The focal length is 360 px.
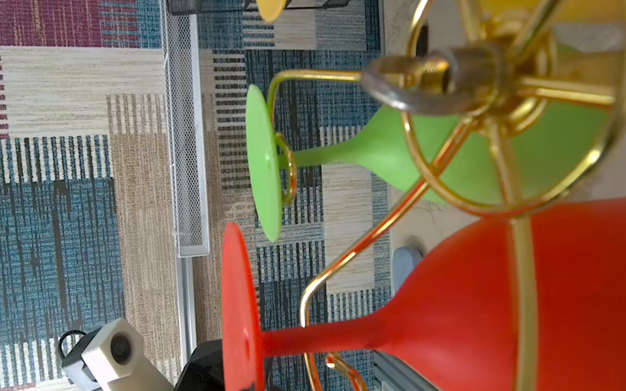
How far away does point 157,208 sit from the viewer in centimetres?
63.0

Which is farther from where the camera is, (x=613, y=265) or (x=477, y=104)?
(x=613, y=265)

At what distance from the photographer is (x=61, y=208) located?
56.9 cm

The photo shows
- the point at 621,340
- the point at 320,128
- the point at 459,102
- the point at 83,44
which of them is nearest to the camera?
the point at 459,102

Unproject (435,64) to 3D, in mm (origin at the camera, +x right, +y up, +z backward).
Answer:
(24, 25, -78)

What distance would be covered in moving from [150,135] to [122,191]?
108mm

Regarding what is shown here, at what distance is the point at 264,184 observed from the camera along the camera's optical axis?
0.620 ft

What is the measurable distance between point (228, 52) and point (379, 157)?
549mm

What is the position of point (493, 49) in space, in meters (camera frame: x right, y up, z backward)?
(0.034, 0.027, -0.077)

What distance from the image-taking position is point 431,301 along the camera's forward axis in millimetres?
132

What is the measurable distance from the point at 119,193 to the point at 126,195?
0.039 feet

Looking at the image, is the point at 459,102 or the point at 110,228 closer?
the point at 459,102

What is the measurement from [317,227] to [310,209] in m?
0.038

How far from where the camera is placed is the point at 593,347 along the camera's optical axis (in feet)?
0.382

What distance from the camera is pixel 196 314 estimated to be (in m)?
0.662

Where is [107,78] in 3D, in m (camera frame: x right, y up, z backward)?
(-0.360, 0.191, -0.591)

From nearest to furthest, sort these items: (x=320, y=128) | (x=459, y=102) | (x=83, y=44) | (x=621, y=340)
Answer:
1. (x=459, y=102)
2. (x=621, y=340)
3. (x=83, y=44)
4. (x=320, y=128)

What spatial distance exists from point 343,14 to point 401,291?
715mm

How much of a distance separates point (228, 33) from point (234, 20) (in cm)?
2.4

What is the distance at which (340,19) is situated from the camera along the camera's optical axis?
749 millimetres

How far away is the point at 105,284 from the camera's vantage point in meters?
0.600

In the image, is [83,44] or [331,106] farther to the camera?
[331,106]

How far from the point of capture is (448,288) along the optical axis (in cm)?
13.2
